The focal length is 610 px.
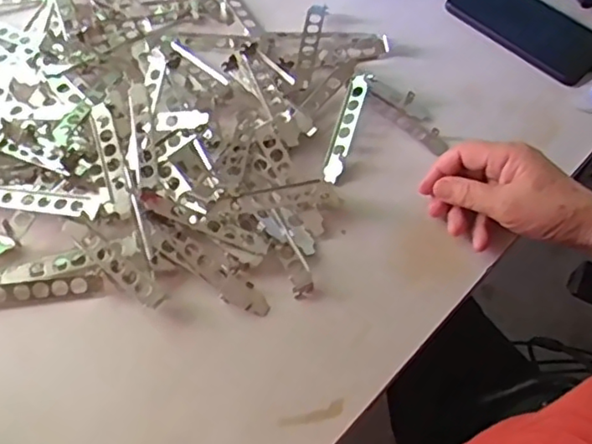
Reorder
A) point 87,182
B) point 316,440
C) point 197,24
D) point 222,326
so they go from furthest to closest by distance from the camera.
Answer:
point 197,24
point 87,182
point 222,326
point 316,440

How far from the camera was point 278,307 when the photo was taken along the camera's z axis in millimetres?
508

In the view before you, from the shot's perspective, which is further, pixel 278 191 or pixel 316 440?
pixel 278 191

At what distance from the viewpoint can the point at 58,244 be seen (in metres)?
0.537

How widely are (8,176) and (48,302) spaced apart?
0.135 m

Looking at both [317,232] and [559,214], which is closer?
[559,214]

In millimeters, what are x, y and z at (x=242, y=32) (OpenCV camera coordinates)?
(-56, -201, 641)

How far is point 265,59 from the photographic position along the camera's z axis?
61.6 centimetres

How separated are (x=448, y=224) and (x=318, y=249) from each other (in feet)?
0.373

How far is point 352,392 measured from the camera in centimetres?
47.2

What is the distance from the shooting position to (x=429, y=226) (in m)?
0.539

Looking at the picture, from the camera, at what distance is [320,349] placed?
1.609 ft

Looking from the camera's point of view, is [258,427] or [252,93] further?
[252,93]

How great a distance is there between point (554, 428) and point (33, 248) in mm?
429

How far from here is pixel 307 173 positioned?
55.4cm

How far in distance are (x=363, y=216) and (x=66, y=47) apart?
34.8cm

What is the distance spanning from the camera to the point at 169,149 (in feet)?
1.841

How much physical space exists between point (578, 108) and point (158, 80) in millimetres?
404

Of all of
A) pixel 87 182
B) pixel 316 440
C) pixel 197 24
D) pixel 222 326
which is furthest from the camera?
pixel 197 24

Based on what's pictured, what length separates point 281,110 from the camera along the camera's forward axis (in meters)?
0.580

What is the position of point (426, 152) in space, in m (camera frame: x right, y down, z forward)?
(0.122, -0.065, 0.567)

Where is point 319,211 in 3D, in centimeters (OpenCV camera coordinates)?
(2.1, -0.9, 53.8)

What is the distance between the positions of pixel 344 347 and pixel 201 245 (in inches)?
5.75
